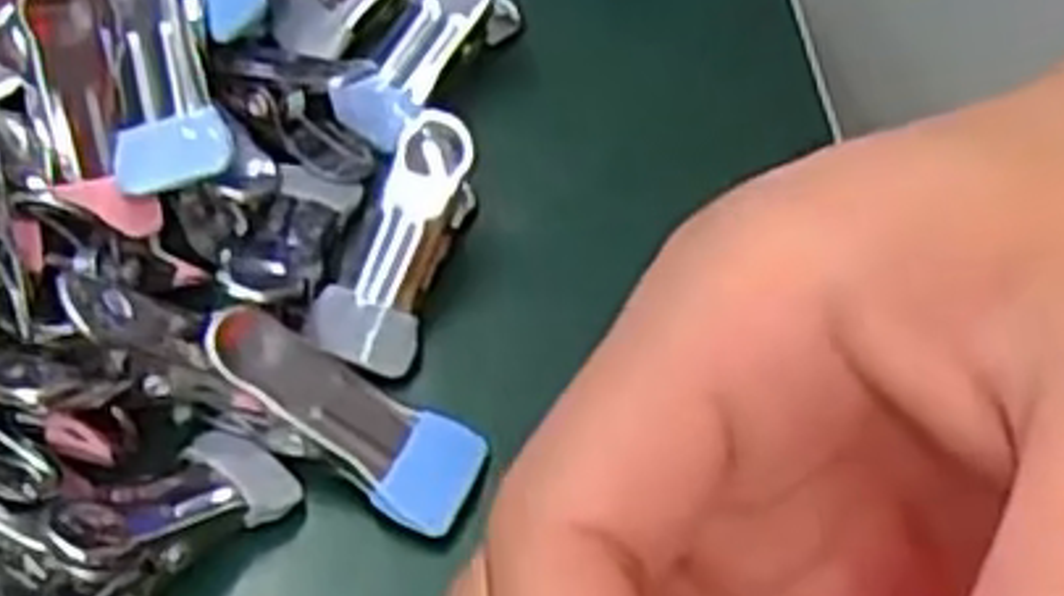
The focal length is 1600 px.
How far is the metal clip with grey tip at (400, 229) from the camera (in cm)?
31.3
